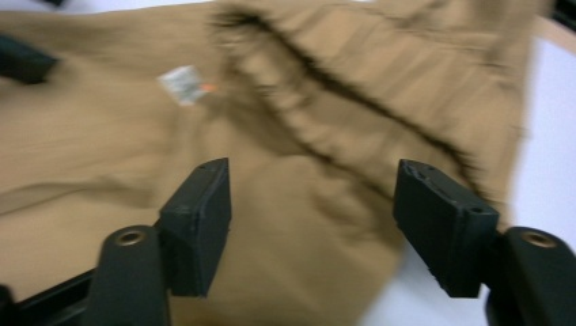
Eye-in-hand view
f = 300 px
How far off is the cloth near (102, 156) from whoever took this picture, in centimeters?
Roughly 14.7 centimeters
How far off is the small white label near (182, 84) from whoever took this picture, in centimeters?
Roughly 17.8 centimeters
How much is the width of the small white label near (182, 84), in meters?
Roughly 0.020 meters
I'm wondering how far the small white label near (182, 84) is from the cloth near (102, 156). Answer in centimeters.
Roughly 6.1 centimeters
